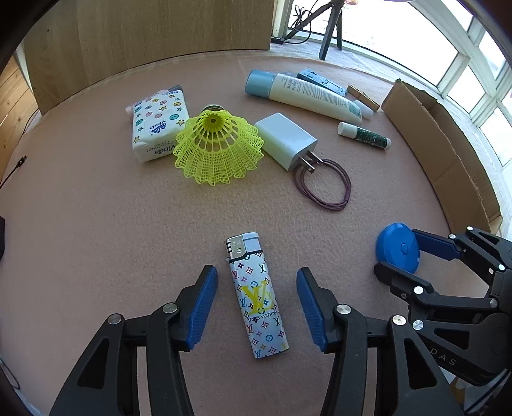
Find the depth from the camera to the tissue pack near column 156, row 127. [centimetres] 13.5cm.
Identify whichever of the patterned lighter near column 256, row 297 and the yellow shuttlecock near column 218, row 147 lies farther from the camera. The yellow shuttlecock.
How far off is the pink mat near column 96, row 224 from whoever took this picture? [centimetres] 12.7cm.
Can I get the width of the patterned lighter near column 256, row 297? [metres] 0.022m.
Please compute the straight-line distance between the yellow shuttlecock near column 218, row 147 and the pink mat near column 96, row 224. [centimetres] 12.4cm.
